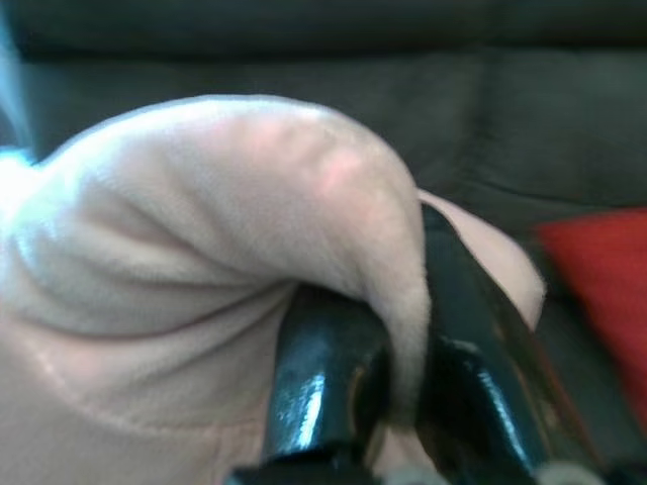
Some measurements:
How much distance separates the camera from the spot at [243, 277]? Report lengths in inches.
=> 2.7 inches.
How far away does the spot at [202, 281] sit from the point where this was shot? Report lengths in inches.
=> I'd say 2.7 inches.
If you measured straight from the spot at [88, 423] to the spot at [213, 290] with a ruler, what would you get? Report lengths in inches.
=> Around 1.6 inches.
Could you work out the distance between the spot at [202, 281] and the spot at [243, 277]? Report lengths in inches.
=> Somewhere around 0.3 inches.
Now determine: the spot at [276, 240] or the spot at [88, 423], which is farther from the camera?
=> The spot at [88, 423] lies farther out.
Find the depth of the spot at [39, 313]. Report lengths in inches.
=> I'd say 3.1 inches.
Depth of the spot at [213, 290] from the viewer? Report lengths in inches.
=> I'd say 2.8 inches.
